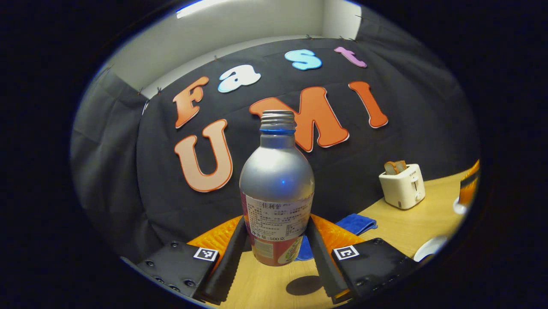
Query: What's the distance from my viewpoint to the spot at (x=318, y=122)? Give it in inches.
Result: 21.2
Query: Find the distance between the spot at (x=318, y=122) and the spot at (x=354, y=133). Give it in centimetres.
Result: 17.9
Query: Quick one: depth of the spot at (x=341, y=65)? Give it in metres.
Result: 0.549
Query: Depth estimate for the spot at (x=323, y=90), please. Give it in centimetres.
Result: 56.6
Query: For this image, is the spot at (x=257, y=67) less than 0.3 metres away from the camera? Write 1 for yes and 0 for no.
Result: 0
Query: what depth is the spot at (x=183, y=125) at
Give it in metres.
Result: 0.553
